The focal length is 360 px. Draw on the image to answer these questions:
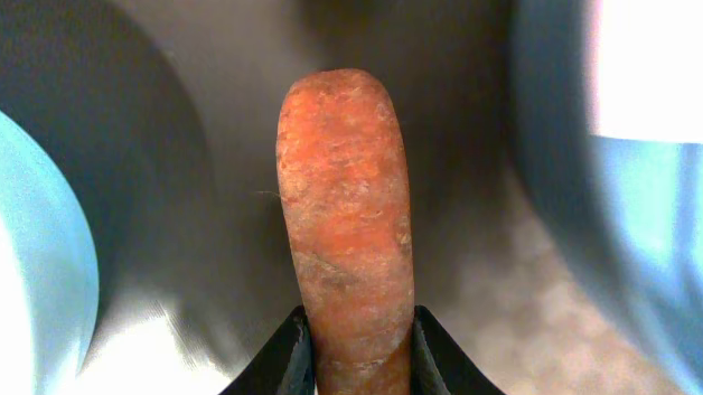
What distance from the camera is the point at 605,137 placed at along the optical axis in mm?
116

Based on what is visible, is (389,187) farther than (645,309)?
No

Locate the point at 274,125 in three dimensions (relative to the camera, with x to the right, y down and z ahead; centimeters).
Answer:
(-2.0, -1.9, 9.7)

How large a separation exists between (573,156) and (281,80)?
3.65 inches

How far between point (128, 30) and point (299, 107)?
0.051 m

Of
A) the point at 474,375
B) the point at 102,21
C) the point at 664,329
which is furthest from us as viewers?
the point at 664,329

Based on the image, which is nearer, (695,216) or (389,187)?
(389,187)

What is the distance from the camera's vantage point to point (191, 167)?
3.67 inches

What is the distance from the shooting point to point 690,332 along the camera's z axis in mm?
116

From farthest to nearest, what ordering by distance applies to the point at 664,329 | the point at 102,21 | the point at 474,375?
the point at 664,329 > the point at 102,21 > the point at 474,375

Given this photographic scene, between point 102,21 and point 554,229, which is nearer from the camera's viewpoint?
point 102,21

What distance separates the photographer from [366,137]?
0.234 feet

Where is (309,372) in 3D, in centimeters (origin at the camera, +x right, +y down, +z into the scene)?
(-1.0, 4.0, 8.4)

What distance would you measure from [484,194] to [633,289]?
0.061 meters

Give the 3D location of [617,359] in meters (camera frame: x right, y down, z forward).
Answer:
(0.096, 0.059, 0.129)

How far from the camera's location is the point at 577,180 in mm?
115

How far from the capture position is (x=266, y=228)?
0.099 m

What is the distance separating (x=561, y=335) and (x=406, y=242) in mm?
83

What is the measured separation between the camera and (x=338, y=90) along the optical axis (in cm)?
7.3

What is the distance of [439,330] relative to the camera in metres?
0.079

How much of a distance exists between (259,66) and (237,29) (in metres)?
0.010

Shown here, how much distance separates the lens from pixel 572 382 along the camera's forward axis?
12.5 cm

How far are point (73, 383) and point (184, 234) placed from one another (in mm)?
46
